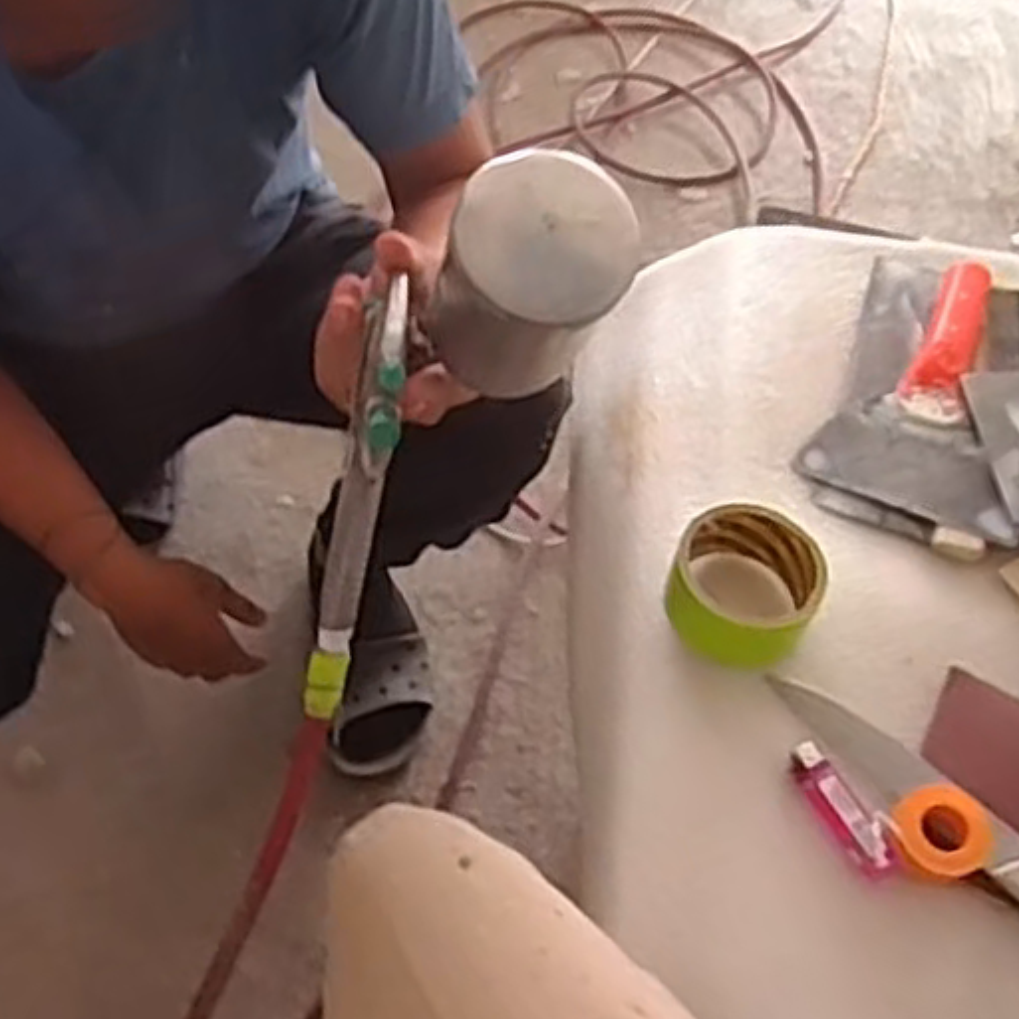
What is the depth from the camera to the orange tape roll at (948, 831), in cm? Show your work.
Edge pixels: (891, 833), (994, 833)
Physical size across the line of sight ~ 5.5 cm
Apparent size = 994 - 891 = 103 px
Focal length ~ 1240 px
Distance from the camera = focal length * physical size / apparent size = 1240 * 5.5 / 103 = 66.2 cm
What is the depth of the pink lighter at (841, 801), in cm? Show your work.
Edge pixels: (794, 748), (891, 869)
Physical size across the line of sight ~ 8.6 cm
Apparent size = sqrt((891 - 794)**2 + (869 - 748)**2) = 155 px
Distance from the camera = focal length * physical size / apparent size = 1240 * 8.6 / 155 = 68.8 cm
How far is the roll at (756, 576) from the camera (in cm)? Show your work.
Edge pixels: (746, 502), (746, 670)
Physical size across the line of sight ~ 10.0 cm
Apparent size = 670 - 502 = 168 px
Distance from the camera = focal length * physical size / apparent size = 1240 * 10.0 / 168 = 73.8 cm
